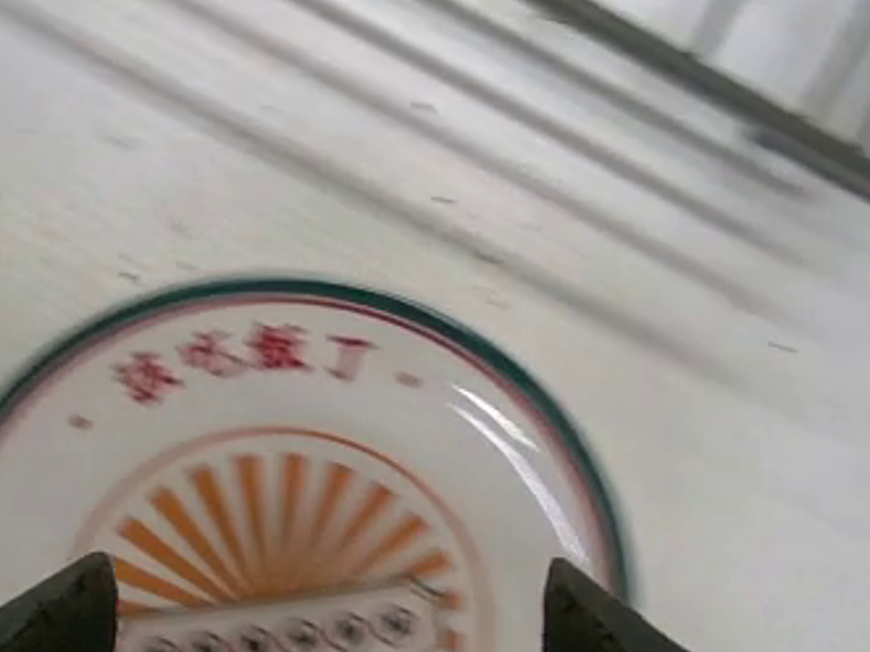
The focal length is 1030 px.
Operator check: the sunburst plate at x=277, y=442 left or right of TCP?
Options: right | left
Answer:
left
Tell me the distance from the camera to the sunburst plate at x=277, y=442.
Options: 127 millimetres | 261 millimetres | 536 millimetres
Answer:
261 millimetres
